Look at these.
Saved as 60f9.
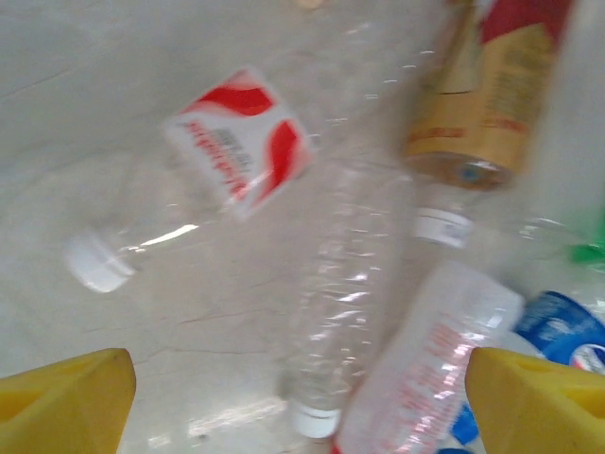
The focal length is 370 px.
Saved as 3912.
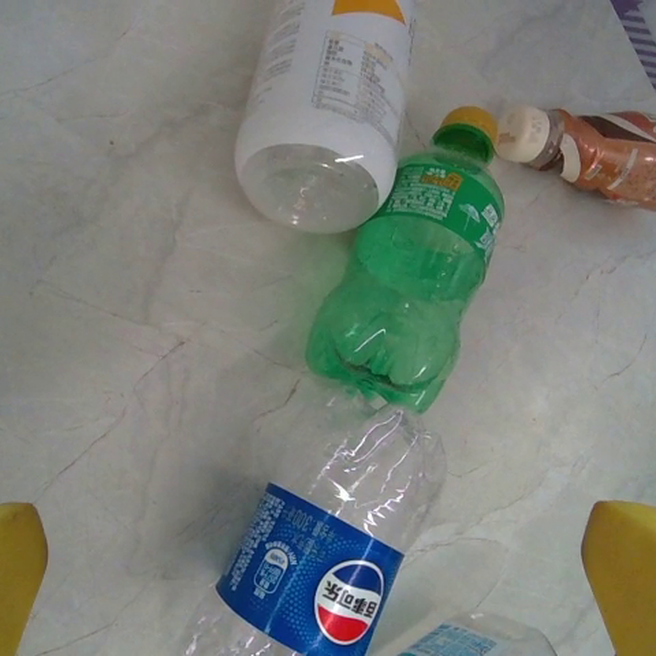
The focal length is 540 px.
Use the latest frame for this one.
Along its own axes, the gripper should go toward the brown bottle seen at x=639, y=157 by 20 centimetres to the right and 2 centimetres up.
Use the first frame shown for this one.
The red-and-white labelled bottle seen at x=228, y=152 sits 10 centimetres from the gripper's fingertips.
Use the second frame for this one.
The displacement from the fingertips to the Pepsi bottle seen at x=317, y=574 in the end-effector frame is 0 centimetres to the right, 7 centimetres down and 5 centimetres forward.
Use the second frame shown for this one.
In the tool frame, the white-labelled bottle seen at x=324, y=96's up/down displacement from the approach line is 6 centimetres up.
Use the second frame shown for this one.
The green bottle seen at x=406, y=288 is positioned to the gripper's right.
